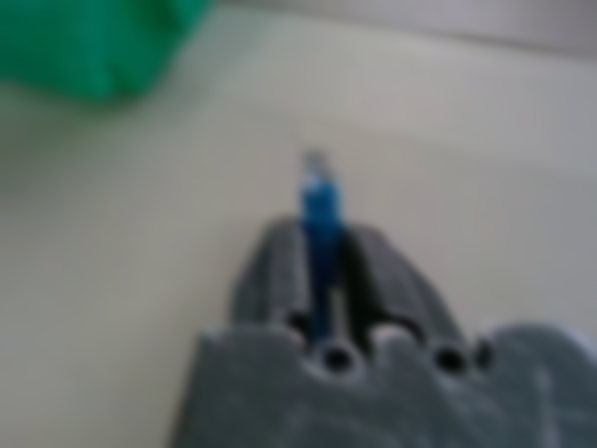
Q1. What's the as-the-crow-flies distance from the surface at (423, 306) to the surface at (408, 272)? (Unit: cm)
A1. 0.9

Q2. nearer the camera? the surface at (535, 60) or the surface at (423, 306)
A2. surface at (423, 306)

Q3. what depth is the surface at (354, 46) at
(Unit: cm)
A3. 18.0

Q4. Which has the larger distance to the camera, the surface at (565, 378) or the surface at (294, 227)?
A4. surface at (294, 227)

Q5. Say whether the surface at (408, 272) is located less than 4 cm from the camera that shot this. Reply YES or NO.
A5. NO

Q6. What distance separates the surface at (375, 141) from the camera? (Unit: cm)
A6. 14.1

